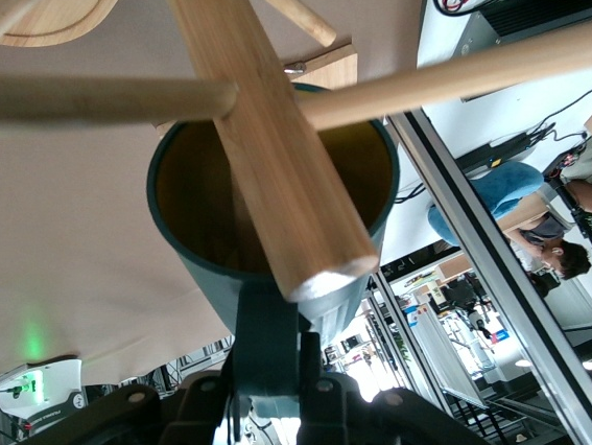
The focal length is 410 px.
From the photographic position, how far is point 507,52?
0.098 m

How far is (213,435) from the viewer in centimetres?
9.3

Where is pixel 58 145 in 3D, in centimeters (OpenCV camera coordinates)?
(-24.7, -8.0, 42.1)

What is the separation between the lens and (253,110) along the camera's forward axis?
0.107 metres

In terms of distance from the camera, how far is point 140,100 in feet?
0.288

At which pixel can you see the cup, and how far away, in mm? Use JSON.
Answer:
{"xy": [205, 275], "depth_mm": 123}

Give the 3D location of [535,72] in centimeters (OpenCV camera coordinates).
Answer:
(6.0, -3.8, 9.9)

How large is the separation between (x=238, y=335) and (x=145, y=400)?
0.030m

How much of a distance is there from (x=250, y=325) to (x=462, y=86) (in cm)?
8.6

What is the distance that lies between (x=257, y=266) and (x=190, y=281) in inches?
32.64

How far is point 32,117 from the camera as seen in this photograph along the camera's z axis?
71 millimetres

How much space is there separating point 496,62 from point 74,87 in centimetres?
9.6

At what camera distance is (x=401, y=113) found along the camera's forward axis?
57.0 cm

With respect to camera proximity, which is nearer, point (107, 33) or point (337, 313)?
point (337, 313)

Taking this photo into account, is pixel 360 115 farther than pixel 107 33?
No

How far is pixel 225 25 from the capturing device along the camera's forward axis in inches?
4.56

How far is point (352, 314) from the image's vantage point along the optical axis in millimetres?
169

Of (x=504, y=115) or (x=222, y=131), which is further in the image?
(x=504, y=115)
